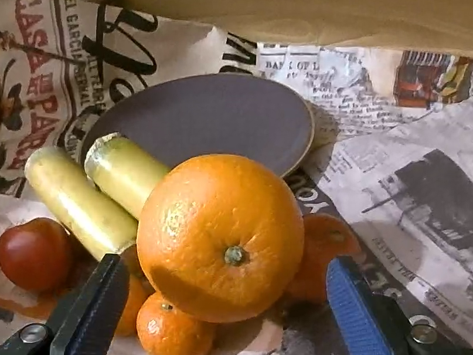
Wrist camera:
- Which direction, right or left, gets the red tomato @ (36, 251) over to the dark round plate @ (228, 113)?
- right
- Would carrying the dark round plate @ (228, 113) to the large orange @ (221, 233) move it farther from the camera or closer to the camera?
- closer
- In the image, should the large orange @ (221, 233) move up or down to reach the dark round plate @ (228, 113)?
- up
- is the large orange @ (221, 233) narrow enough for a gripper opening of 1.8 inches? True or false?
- false
